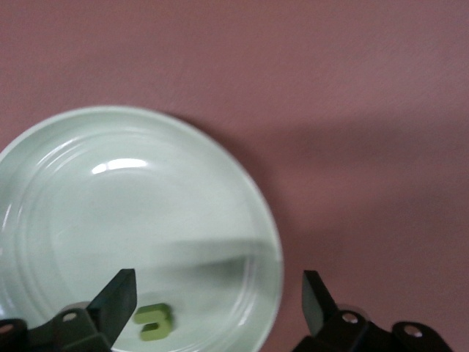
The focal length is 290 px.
Q1. Is the tool tip left of the green plate at [111, 219]? Yes or no?
A1. no

Q2. Looking at this photo, what's the depth of the green plate at [111, 219] (centimeters)? Number only.
A2. 19

Q3. In the end effector frame, what up/down move lines me up with the green plate at [111, 219] (centimeters)? Number only. Count down as positive.
A3. -3

